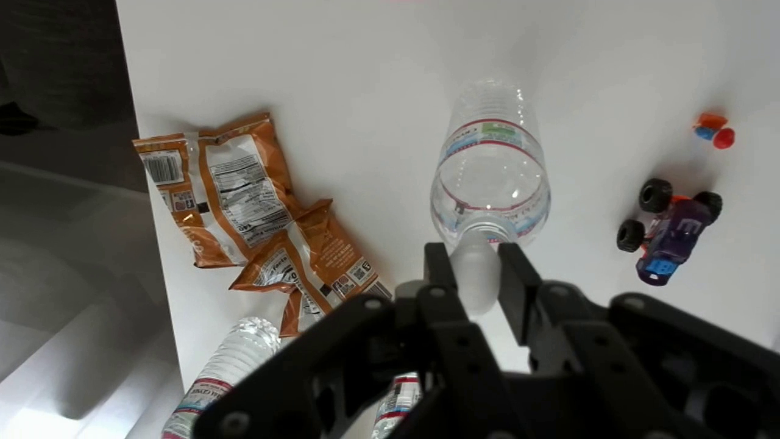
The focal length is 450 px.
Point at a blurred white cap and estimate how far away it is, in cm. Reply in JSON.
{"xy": [476, 280], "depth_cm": 16.5}
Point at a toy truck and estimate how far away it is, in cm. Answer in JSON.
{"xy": [670, 228], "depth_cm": 34.0}
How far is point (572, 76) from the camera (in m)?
0.334
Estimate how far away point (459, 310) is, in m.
0.118
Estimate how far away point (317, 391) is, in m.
0.093
